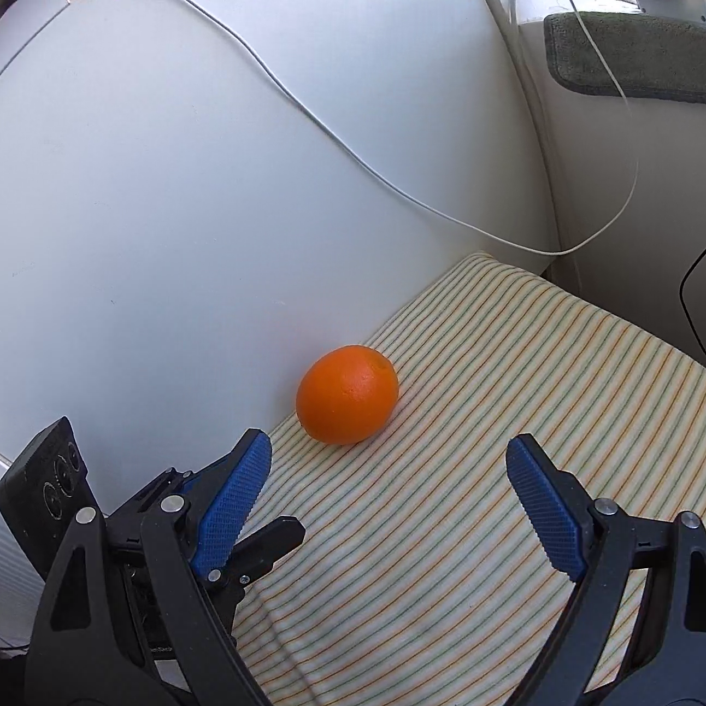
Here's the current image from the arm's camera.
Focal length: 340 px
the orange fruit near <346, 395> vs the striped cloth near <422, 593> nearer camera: striped cloth
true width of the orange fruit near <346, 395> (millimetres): 71
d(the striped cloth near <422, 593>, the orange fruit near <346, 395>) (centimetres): 12.8
